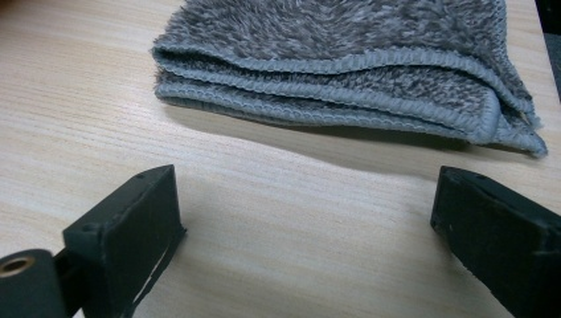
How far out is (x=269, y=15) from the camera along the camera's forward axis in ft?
0.40

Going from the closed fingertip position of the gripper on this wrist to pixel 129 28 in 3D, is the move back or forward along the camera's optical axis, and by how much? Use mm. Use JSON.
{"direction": "forward", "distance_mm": 35}

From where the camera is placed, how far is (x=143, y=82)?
0.426ft

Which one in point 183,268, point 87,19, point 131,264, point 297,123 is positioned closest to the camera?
point 131,264

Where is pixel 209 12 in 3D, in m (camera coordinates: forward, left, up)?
(0.115, 0.028, 0.059)

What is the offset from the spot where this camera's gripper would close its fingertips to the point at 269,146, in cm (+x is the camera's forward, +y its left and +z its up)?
(0.2, 1.3, 1.4)

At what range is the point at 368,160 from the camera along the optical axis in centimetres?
11.2

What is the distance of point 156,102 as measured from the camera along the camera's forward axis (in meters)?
0.12

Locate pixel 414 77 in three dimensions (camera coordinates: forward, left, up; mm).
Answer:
(97, -46, 28)

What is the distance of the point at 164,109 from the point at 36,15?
0.333 feet

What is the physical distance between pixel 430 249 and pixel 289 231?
48mm

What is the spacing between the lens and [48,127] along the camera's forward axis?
0.389 feet

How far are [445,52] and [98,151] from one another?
0.435 ft

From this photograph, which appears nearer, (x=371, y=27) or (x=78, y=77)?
(x=371, y=27)

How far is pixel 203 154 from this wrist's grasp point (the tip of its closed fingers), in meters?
0.04

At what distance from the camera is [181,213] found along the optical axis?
0.333 feet

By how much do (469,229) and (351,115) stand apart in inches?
1.98

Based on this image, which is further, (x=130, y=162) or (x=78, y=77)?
(x=78, y=77)

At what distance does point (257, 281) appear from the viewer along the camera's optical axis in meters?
0.09

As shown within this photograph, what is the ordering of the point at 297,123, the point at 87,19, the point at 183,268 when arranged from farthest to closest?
the point at 87,19, the point at 297,123, the point at 183,268

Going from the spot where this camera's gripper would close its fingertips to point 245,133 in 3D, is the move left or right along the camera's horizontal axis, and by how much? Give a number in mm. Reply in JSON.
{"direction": "left", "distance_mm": 23}

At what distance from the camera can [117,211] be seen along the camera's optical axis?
61mm

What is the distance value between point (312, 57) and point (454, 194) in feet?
0.21

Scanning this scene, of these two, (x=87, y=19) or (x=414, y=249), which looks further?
(x=87, y=19)

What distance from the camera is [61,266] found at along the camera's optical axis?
5.5cm

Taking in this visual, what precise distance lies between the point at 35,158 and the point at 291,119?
10.2cm

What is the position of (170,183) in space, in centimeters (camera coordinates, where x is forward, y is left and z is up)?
(7.9, 3.0, -0.6)
